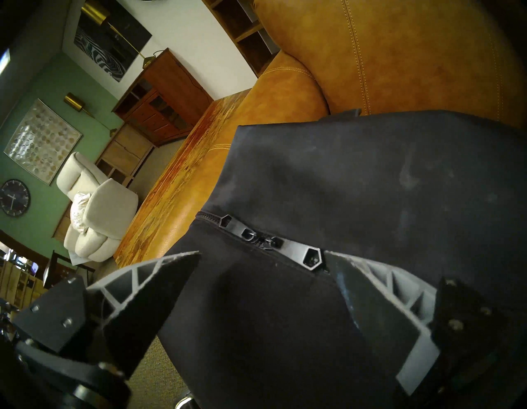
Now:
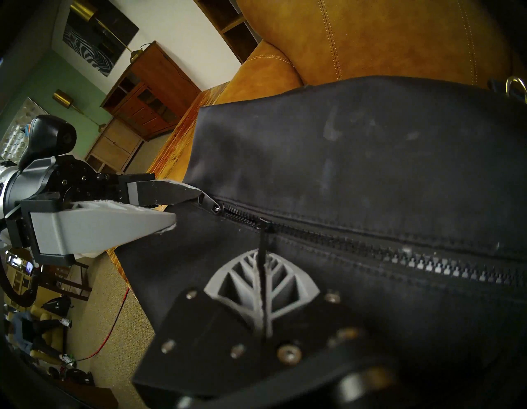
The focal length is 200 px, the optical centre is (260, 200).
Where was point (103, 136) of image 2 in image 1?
[114, 141]
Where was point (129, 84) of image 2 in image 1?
[141, 90]
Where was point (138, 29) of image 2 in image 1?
[150, 35]
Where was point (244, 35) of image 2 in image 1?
[257, 45]
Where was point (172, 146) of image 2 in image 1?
[185, 155]
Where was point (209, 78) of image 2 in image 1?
[221, 87]
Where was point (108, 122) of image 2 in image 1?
[120, 127]
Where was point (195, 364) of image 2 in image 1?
on the gripper
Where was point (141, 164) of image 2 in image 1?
[151, 171]
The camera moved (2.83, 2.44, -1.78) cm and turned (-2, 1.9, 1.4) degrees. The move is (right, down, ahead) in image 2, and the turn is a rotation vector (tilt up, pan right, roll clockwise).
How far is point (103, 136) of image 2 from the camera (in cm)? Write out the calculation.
In image 1: (114, 141)
Lens distortion: too large to triangulate
Depth ≈ 294.9 cm
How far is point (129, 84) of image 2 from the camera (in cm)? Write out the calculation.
In image 1: (141, 90)
Lens distortion: too large to triangulate
Depth ≈ 240.3 cm
